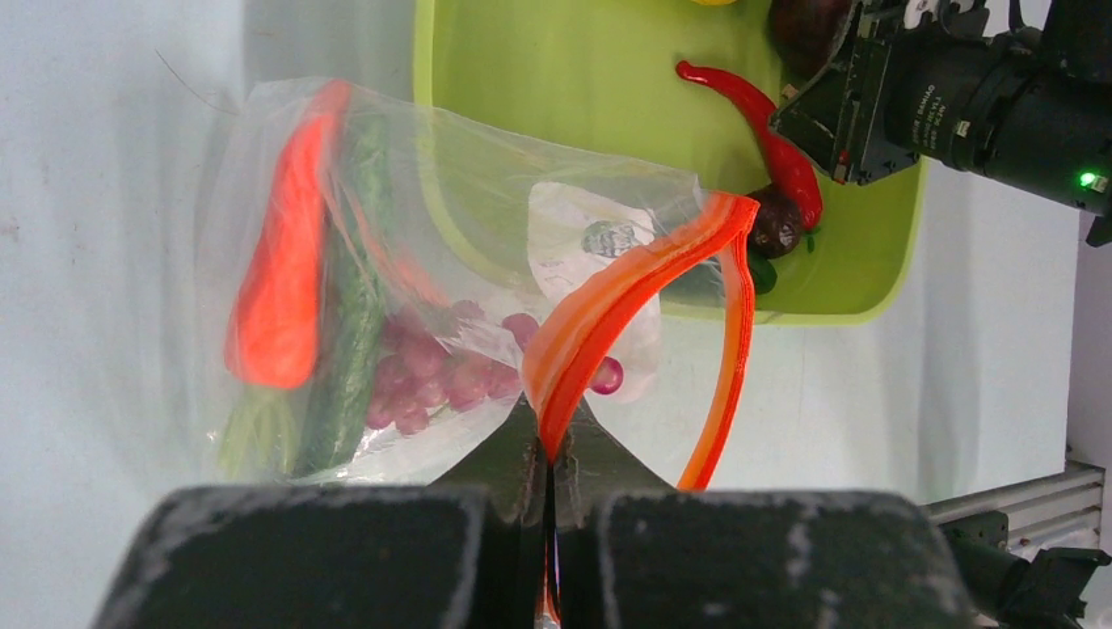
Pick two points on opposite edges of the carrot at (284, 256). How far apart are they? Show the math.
Actual size ≈ 14.5 cm
Endpoints: (265, 384), (307, 109)
Apparent size = √((307 − 265)² + (384 − 109)²) = 278 px
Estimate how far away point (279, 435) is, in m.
0.30
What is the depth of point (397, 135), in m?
0.32
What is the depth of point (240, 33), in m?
0.29
